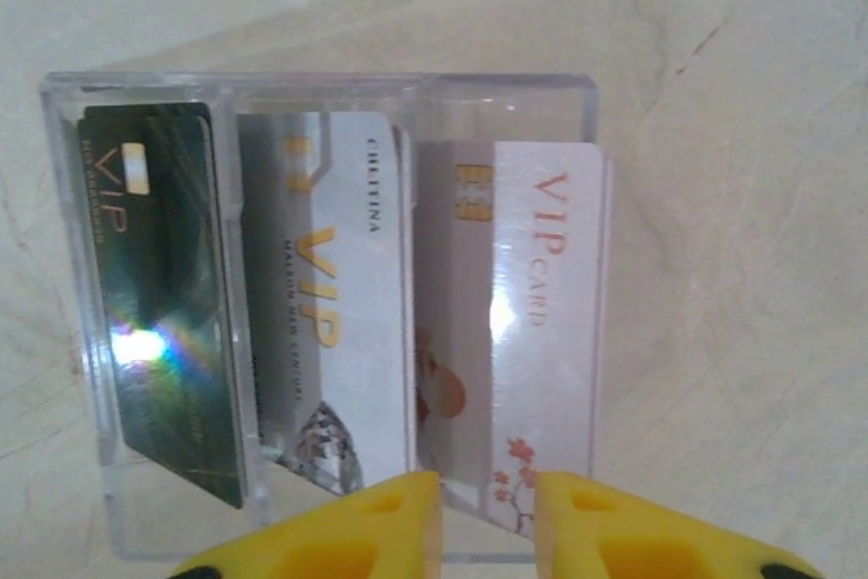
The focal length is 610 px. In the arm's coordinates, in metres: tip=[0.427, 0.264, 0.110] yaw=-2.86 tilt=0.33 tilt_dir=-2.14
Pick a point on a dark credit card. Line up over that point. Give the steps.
Dark credit card: at (146, 152)
Spot straight below the gripper: (436, 385)
Offset right in the picture ≈ -0.057 m
Offset up in the picture ≈ 0.051 m
Picture right, in the arm's axes = (cos(yaw), sin(yaw)) = (cos(-2.86), sin(-2.86)) = (-0.961, -0.278)
Picture up, in the arm's axes = (-sin(yaw), cos(yaw)) = (0.278, -0.961)
Move = offset right * picture right + offset up * picture up = -0.057 * (-0.961, -0.278) + 0.051 * (0.278, -0.961) = (0.069, -0.033) m
New position = tip + move = (0.427, 0.264) + (0.069, -0.033) = (0.496, 0.231) m
Distance to move = sqrt(0.069^2 + (-0.033)^2) = 0.076 m
Lined up already (within 0.02 m)? 0.076 >= 0.02, so no
